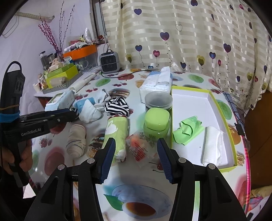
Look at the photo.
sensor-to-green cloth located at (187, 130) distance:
203 mm
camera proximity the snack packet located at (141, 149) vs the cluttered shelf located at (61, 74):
The snack packet
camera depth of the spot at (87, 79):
534 mm
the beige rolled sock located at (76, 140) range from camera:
200 mm
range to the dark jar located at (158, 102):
240 mm
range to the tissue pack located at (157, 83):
280 mm
